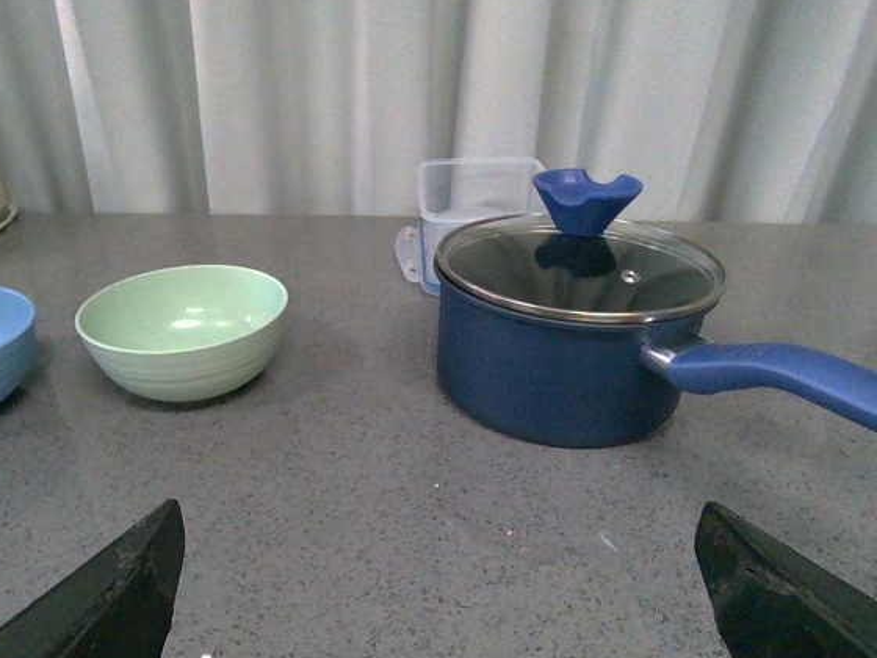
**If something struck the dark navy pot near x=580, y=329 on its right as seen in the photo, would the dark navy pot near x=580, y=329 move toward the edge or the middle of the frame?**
The middle.

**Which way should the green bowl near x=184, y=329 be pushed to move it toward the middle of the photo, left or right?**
Right.

